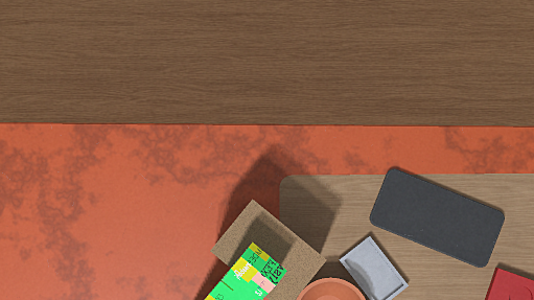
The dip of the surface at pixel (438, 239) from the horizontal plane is 0 deg.
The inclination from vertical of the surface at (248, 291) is 35 deg.
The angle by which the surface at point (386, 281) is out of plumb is 90 deg.
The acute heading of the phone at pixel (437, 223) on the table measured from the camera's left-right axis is 22 deg.
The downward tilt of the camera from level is 86 deg.
